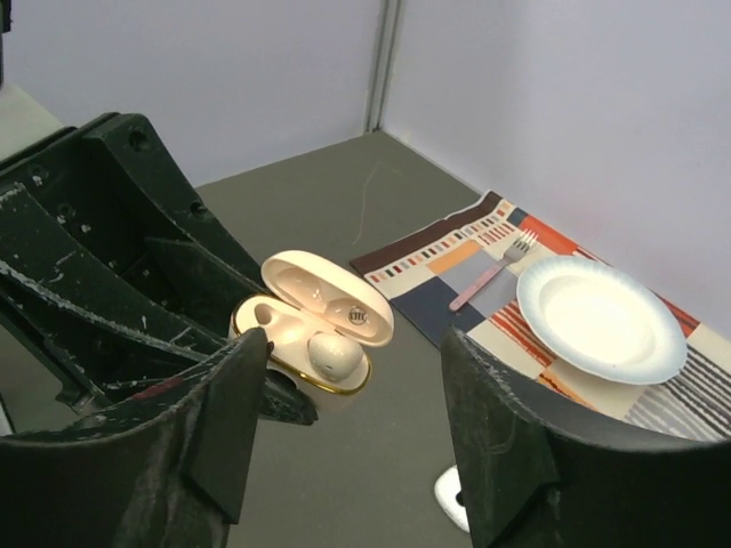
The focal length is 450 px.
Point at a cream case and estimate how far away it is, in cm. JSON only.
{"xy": [323, 299], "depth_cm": 16.7}
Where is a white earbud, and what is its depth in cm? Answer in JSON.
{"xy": [336, 354], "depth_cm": 14.8}
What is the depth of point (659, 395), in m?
0.517
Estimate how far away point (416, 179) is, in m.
0.791
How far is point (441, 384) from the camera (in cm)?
49.5
